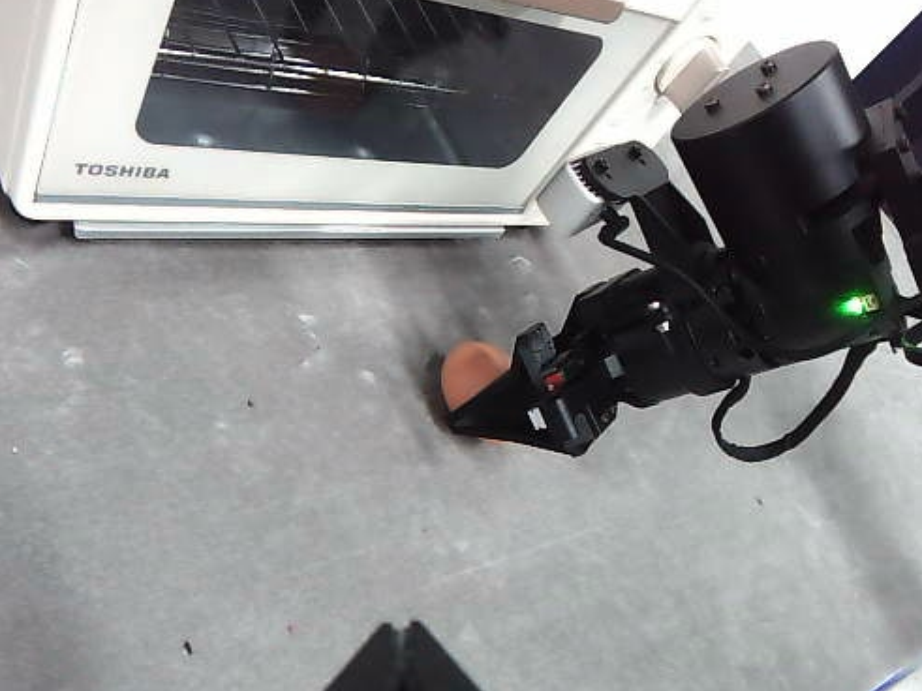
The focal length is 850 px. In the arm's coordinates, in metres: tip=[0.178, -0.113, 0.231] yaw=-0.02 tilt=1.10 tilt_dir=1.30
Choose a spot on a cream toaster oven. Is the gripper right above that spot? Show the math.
Cream toaster oven: pixel (149, 111)
Spot straight below the gripper: below the image
Error right in the image ≈ -0.062 m
Error up in the image ≈ 0.266 m
Image right, in the arm's axes = (cos(yaw), sin(yaw)) = (cos(-0.02), sin(-0.02)) = (1.000, -0.020)
Image up, in the arm's axes = (-sin(yaw), cos(yaw)) = (0.020, 1.000)
Move = error right · image right + error up · image up = -0.062 · (1.000, -0.020) + 0.266 · (0.020, 1.000) = (-0.057, 0.267) m
New position = tip + move = (0.178, -0.113) + (-0.057, 0.267) = (0.121, 0.154) m
Length of the move = √((-0.057)² + 0.267²) = 0.273 m
Lined up (within 0.02 m)? 0.273 ≥ 0.02, so no
